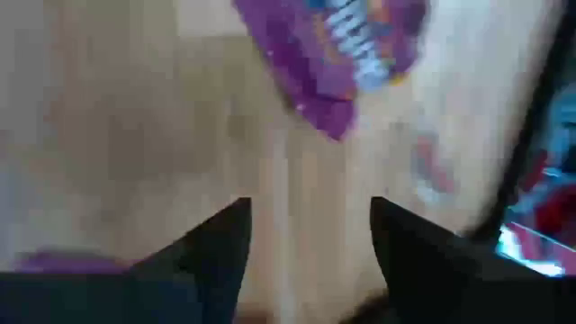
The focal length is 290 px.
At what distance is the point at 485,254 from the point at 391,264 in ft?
0.099

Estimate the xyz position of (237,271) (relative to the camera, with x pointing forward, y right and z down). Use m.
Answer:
(0.080, -0.014, 0.030)

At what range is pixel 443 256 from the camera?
0.211ft

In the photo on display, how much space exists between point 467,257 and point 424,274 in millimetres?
13

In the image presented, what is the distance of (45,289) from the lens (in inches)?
1.34

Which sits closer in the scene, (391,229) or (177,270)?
(177,270)

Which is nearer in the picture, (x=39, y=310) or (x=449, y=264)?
(x=39, y=310)

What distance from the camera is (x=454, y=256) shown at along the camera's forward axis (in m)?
0.063

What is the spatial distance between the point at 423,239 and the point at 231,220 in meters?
0.051

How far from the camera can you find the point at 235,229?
7.9 centimetres

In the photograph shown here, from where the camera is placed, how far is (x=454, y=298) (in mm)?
61

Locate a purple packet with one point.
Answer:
(346, 45)

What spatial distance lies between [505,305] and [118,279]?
0.195 feet

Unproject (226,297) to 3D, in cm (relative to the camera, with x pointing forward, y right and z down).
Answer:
(7.1, -1.5, 3.3)

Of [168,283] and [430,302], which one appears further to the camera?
[430,302]

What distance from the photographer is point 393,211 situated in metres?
0.089

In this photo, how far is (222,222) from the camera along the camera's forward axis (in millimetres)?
81

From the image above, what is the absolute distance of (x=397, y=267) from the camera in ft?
0.279
